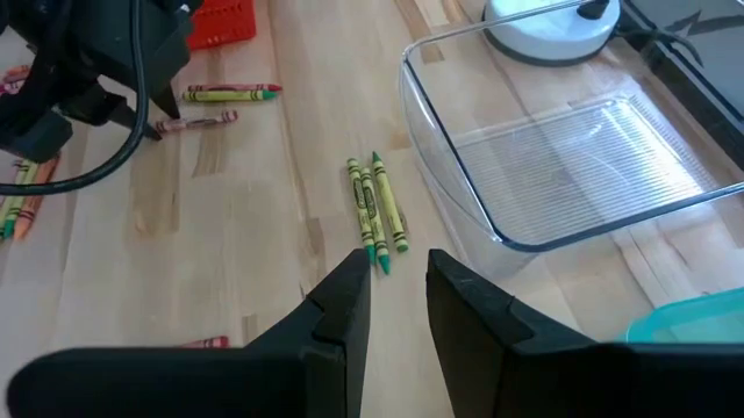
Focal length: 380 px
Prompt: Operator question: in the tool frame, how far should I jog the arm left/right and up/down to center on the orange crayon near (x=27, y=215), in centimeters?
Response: left: 29.1 cm, then down: 6.0 cm

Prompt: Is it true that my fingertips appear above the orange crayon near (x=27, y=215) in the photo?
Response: no

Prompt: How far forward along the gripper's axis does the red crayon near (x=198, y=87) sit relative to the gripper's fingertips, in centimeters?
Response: 28.7 cm

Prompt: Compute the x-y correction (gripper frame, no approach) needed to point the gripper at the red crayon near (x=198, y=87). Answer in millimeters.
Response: left: 178 mm, then up: 34 mm

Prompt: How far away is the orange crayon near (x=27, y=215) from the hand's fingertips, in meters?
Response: 0.352 m

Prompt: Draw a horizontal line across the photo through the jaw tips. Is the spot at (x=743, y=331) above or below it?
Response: below

